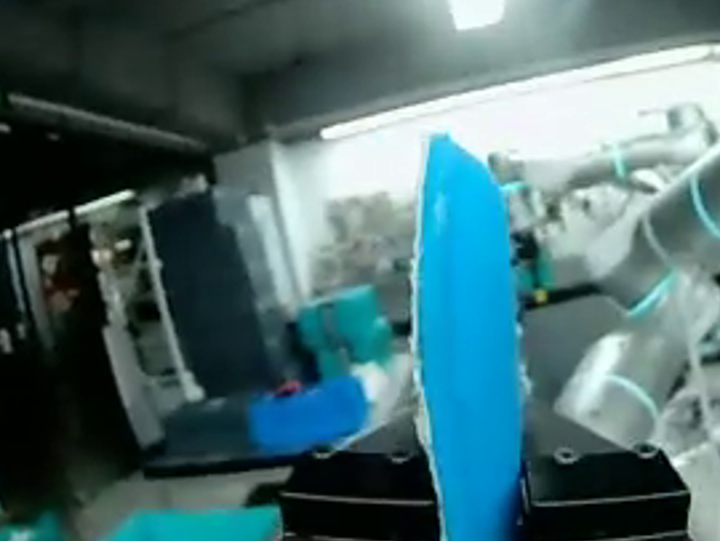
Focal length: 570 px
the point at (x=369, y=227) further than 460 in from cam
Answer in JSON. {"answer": false}
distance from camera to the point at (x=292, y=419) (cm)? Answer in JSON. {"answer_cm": 163.1}
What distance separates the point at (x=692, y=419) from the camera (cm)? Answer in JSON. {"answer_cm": 217.3}
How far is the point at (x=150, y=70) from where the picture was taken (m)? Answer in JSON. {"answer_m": 4.220}
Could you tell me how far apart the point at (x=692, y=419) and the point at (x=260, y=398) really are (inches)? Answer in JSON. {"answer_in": 73.4}
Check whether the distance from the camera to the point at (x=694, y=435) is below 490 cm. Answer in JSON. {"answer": true}
